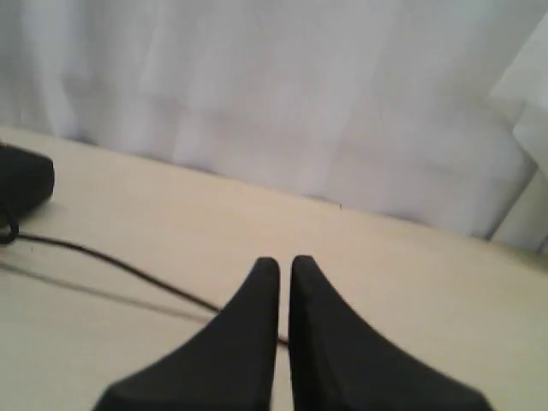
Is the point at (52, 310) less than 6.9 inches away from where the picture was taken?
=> no
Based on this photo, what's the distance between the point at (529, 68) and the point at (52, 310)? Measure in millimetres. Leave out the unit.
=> 642
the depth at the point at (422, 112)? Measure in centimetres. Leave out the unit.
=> 64.7
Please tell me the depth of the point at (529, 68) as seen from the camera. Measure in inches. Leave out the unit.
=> 22.9
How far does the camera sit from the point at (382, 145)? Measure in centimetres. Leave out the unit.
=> 67.7
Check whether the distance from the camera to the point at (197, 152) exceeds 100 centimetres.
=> no
